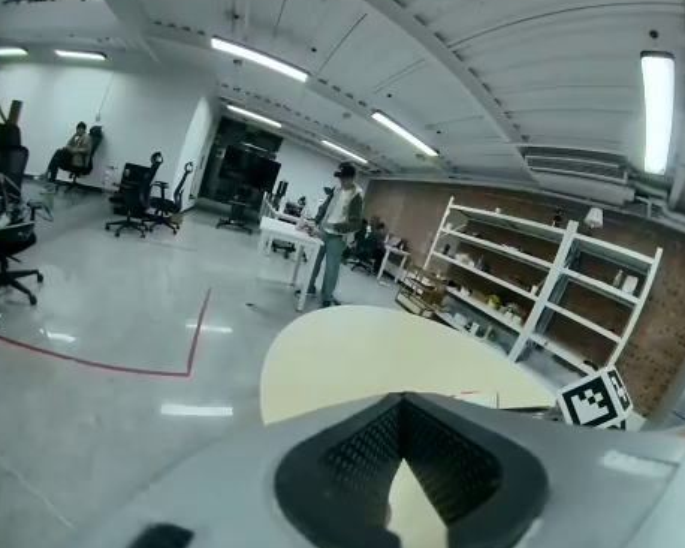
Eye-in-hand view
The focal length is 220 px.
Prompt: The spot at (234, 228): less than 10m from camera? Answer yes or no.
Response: yes

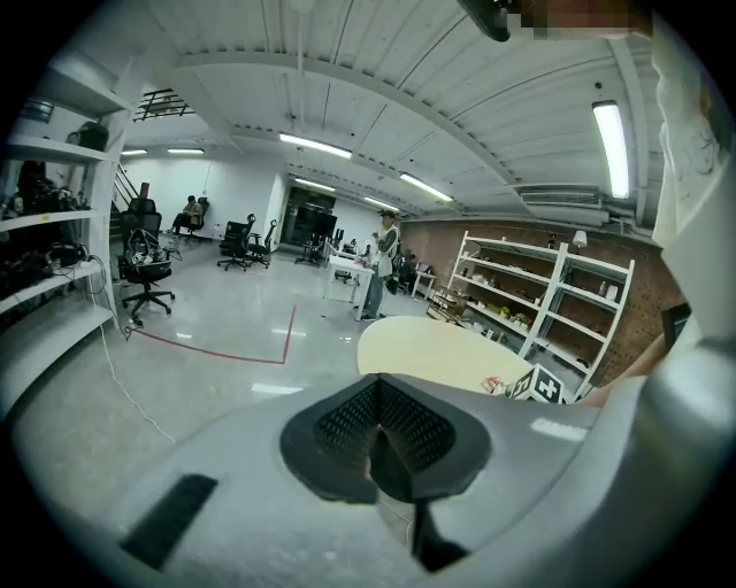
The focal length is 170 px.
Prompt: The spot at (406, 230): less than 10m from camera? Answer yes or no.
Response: yes

